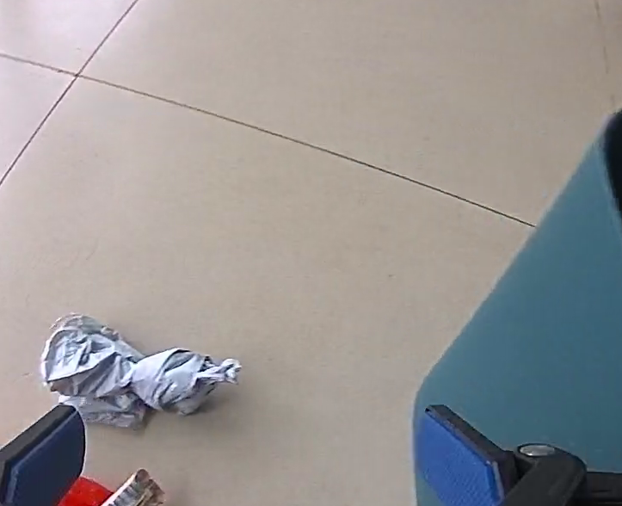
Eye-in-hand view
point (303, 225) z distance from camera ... 21.2 inches
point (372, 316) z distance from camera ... 19.9 inches
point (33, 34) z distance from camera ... 23.8 inches
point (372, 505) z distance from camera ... 16.7 inches
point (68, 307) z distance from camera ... 18.0 inches
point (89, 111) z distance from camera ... 22.1 inches
